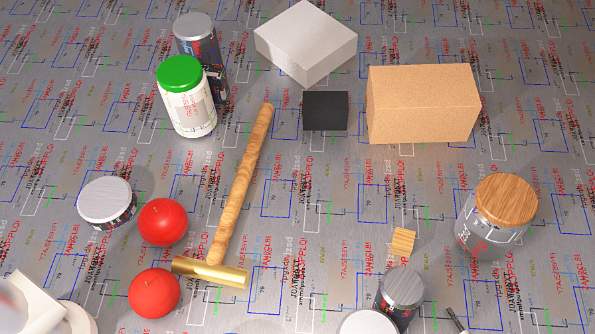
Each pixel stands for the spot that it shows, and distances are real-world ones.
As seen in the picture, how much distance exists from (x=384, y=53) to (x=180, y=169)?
0.45m

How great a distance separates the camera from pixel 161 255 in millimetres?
729

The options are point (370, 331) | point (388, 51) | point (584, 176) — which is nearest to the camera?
point (370, 331)

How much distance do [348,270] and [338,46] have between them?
416 millimetres

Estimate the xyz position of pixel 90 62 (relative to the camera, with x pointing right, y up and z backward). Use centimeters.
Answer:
(-41.1, 20.8, -96.1)

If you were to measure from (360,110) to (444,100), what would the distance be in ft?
0.54

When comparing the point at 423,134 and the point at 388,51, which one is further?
the point at 388,51

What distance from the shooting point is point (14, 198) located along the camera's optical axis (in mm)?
792

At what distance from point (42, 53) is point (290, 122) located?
21.31 inches

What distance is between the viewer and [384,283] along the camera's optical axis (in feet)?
1.83

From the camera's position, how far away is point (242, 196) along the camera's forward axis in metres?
0.76

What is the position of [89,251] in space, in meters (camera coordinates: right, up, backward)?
(-0.317, -0.129, -0.736)

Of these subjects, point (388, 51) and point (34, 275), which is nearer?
point (34, 275)

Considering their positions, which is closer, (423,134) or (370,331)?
(370,331)

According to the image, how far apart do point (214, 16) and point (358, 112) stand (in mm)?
393

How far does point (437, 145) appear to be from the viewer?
2.703 ft

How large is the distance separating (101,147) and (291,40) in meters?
0.39

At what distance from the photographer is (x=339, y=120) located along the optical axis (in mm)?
826

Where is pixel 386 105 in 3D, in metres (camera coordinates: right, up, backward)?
(0.140, 0.097, -0.755)

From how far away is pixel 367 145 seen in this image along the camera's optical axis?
0.83 meters

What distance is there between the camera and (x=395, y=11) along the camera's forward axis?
39.99 inches

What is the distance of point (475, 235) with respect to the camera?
0.67 m

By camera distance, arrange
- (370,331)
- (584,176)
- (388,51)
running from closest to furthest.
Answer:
1. (370,331)
2. (584,176)
3. (388,51)
